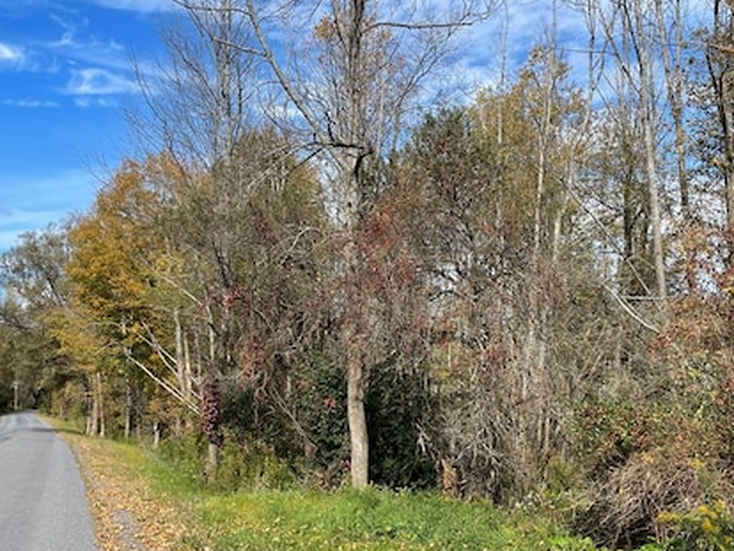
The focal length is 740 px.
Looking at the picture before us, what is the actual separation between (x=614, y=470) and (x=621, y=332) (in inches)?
130

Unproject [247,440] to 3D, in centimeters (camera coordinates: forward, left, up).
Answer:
(1735, 281, -389)

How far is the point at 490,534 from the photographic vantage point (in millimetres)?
9265

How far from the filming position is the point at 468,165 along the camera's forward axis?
44.7ft

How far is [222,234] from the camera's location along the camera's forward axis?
1669 centimetres

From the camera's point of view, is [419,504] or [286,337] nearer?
[419,504]

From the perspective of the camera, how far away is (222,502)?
12.5 meters

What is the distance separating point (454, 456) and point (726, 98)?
7.49 m

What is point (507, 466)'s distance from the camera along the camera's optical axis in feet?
40.7

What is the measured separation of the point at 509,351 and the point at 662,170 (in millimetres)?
6117

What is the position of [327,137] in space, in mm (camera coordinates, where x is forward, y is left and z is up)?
(13027, 688, 2402)

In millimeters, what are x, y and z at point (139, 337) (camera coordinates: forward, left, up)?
(28218, 8611, -2366)

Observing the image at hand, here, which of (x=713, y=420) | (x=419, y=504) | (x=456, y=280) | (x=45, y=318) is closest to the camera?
(x=713, y=420)

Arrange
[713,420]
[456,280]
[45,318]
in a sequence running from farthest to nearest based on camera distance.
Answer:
[45,318] → [456,280] → [713,420]

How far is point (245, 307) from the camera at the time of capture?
614 inches

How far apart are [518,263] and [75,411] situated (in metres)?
47.9

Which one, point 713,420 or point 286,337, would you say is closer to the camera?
point 713,420

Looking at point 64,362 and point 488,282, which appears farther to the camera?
point 64,362

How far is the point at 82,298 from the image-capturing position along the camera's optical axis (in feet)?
105

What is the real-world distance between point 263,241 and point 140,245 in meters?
13.1

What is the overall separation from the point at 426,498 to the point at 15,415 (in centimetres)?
7272

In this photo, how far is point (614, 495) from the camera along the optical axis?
8851 mm

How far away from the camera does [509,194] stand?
15.1 m
